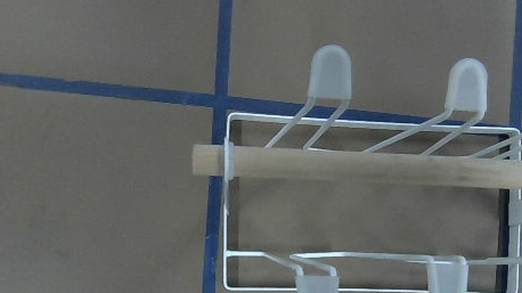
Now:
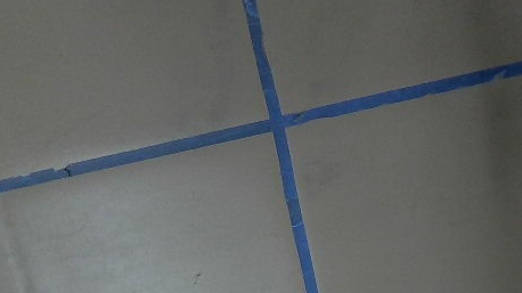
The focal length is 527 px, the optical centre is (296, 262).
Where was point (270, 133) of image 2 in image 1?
out of view
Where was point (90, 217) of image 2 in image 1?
out of view
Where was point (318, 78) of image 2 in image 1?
out of view
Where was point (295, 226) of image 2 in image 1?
out of view
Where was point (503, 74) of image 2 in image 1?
out of view
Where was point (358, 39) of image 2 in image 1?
out of view
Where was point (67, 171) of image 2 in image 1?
out of view
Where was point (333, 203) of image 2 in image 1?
out of view
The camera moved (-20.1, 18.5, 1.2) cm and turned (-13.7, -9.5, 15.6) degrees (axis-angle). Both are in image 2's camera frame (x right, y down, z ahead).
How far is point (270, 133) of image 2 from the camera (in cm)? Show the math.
Match in image 1: out of view, so can't triangulate
Depth ≈ 42.7 cm
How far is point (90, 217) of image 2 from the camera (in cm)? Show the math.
Match in image 1: out of view, so can't triangulate
Depth ≈ 44.7 cm
